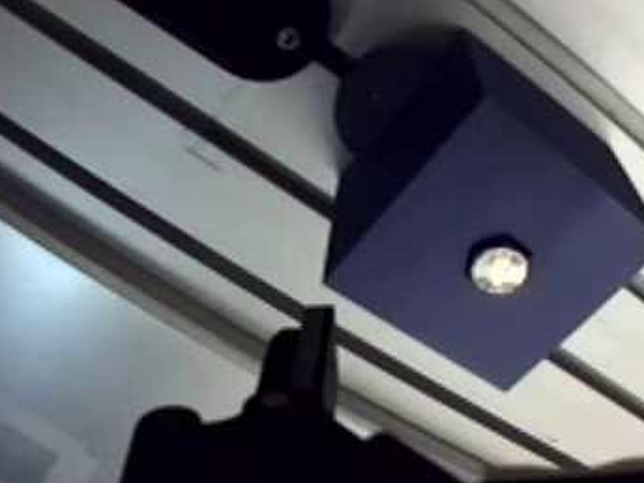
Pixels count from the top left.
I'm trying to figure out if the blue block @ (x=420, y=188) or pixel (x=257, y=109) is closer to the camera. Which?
The blue block @ (x=420, y=188).
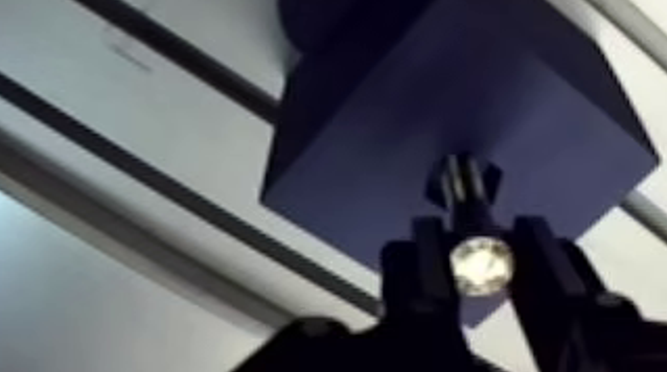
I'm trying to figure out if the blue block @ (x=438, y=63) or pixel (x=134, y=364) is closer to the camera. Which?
The blue block @ (x=438, y=63).
